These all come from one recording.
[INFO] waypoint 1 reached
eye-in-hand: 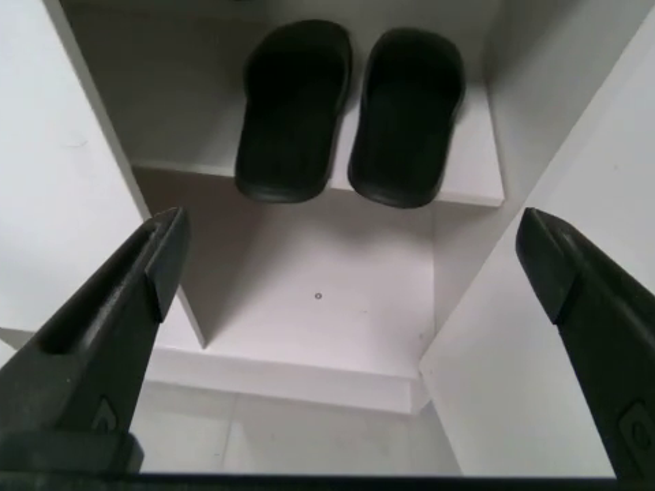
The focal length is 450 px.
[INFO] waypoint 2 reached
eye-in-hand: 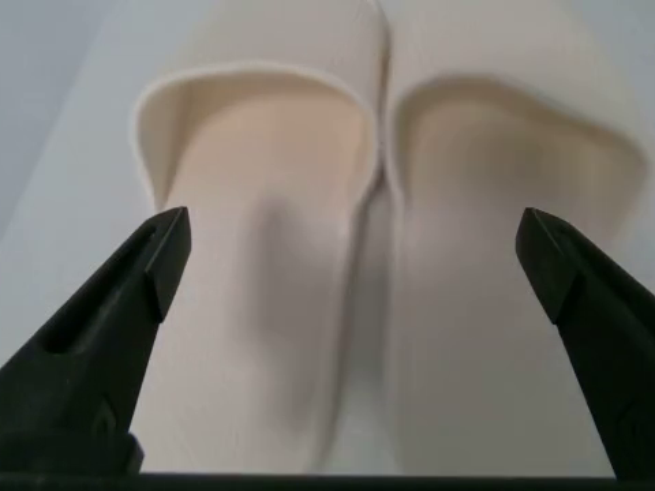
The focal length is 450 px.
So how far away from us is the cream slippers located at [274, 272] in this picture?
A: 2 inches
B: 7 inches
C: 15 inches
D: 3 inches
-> B
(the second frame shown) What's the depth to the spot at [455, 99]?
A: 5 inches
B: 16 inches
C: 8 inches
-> C
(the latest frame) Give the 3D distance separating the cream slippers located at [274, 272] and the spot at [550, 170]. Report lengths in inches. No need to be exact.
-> 5 inches
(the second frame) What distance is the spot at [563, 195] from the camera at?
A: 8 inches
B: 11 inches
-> A
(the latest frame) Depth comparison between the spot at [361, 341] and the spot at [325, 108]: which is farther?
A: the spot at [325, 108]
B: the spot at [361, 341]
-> A
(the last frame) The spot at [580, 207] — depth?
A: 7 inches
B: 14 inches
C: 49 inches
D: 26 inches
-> A
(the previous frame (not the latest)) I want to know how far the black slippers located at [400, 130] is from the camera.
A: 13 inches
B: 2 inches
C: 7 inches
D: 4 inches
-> A
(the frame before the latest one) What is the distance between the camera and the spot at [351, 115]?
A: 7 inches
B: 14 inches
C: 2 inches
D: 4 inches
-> B
